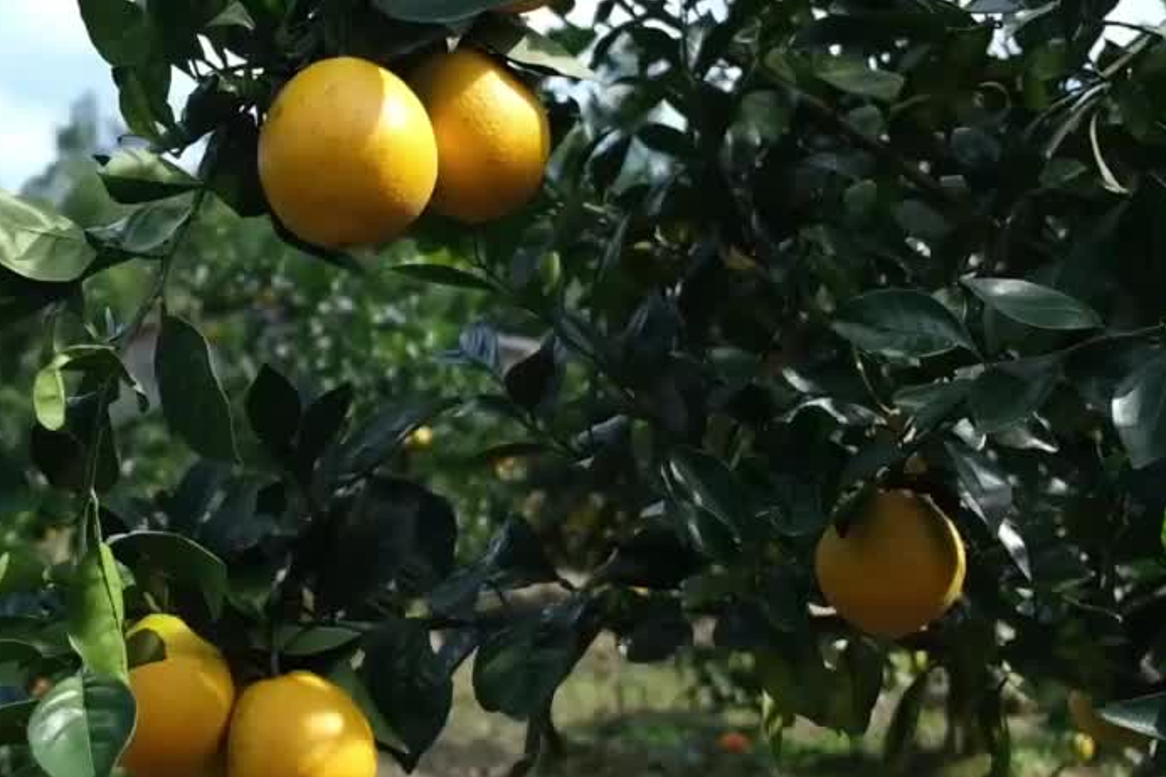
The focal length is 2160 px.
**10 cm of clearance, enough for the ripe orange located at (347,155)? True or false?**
true

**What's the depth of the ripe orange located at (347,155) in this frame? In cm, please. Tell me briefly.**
Maybe 88.6 cm.

